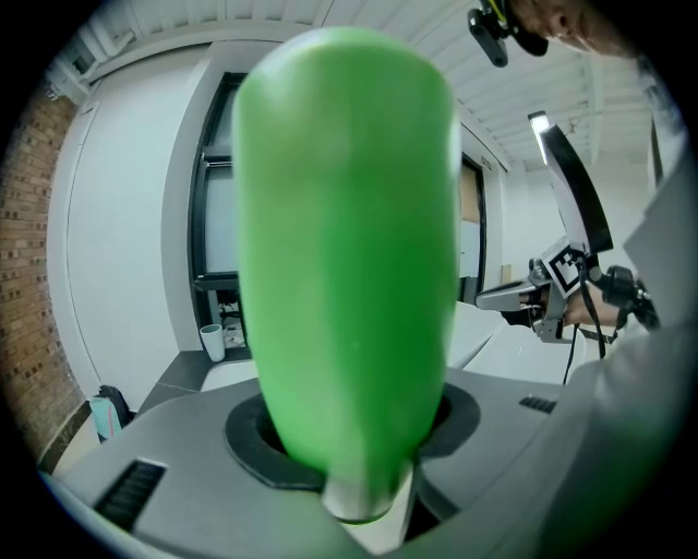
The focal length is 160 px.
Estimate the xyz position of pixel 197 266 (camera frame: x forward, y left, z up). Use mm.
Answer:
(811, 952, 65)

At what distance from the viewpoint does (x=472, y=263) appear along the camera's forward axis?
217.5 centimetres

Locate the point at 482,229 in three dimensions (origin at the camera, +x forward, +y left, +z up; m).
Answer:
(2.190, -2.142, 0.772)

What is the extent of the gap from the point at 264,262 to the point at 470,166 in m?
3.176

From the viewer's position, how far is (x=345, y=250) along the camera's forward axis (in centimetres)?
3.2

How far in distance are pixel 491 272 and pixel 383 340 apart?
10.189 ft

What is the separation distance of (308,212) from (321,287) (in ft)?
0.052

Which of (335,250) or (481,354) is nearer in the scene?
(335,250)

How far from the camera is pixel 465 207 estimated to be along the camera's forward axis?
1.937 m

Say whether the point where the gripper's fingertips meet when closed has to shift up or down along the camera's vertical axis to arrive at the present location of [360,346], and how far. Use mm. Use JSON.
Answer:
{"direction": "up", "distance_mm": 38}

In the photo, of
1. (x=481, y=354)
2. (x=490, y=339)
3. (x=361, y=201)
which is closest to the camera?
(x=361, y=201)

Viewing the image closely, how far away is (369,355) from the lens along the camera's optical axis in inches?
1.37

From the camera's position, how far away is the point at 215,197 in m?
0.832

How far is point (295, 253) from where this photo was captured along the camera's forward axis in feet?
0.111

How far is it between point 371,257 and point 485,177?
133.55 inches

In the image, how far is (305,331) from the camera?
3.5 cm

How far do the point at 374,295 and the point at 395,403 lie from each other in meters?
0.033

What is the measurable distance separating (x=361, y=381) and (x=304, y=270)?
0.029 meters

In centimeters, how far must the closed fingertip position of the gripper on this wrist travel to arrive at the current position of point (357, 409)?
7.6

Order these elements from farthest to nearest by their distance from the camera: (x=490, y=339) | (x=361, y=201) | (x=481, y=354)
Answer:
(x=490, y=339)
(x=481, y=354)
(x=361, y=201)

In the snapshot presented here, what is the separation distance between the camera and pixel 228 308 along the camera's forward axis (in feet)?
7.595

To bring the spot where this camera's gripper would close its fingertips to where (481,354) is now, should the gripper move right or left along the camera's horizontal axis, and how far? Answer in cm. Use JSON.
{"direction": "right", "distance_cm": 80.7}

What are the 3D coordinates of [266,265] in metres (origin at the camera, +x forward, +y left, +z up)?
(0.036, 0.020, 0.003)

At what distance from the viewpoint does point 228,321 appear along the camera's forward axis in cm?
220.0

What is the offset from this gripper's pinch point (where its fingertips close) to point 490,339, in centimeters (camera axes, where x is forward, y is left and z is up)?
(82.3, -99.9, -39.1)

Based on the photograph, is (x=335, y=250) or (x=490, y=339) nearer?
(x=335, y=250)
